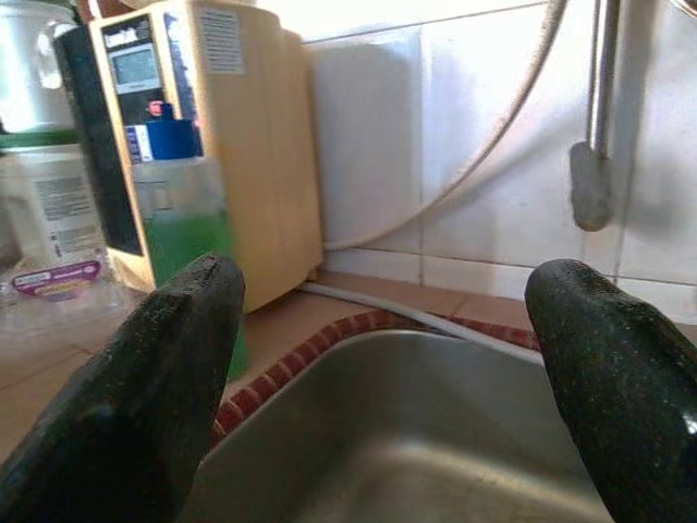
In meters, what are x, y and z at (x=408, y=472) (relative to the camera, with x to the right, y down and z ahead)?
(0.058, 0.208, 0.420)

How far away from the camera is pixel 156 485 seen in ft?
0.19

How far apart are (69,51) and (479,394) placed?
1.653ft

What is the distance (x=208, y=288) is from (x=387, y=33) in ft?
1.37

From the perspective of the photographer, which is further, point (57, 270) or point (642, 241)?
point (57, 270)

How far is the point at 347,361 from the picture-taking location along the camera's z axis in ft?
1.31

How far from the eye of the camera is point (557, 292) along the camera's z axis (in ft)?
0.29

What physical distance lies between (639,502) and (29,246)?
0.65 m

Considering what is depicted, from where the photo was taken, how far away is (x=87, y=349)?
39.7 cm

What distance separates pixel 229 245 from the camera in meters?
0.32

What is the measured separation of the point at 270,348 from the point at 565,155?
30.4 cm

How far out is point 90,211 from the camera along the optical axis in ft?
1.79

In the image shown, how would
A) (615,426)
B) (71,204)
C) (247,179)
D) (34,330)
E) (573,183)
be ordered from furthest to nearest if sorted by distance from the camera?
(71,204) > (34,330) > (247,179) > (573,183) > (615,426)

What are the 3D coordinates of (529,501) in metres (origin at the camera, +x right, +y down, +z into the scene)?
(0.157, 0.214, 0.380)

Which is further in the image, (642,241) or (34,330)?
(34,330)

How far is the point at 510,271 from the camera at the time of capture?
0.43 meters

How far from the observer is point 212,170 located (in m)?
0.30

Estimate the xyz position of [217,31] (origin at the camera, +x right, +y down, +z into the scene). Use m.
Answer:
(-0.102, -0.175, 0.341)

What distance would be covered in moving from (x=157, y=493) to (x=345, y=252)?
1.534ft

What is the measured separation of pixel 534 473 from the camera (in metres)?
0.39

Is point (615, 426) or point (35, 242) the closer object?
point (615, 426)

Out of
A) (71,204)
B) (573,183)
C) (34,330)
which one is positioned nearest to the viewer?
(573,183)

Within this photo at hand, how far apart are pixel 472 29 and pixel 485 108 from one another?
0.225ft
